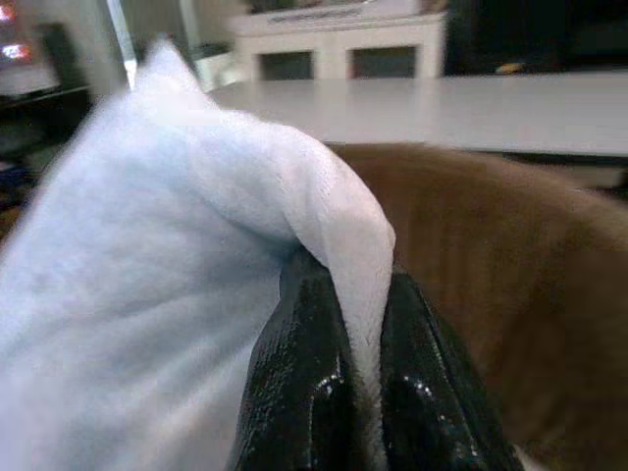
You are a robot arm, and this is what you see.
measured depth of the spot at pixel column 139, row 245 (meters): 0.106
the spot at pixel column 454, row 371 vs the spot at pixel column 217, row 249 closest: spot at pixel column 454, row 371
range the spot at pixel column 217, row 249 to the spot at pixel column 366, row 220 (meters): 0.046
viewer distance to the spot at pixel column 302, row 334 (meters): 0.061
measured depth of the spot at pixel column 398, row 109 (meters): 0.891
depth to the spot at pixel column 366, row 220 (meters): 0.072
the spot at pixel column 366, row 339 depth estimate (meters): 0.065
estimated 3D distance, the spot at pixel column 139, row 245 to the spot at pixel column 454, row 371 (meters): 0.084
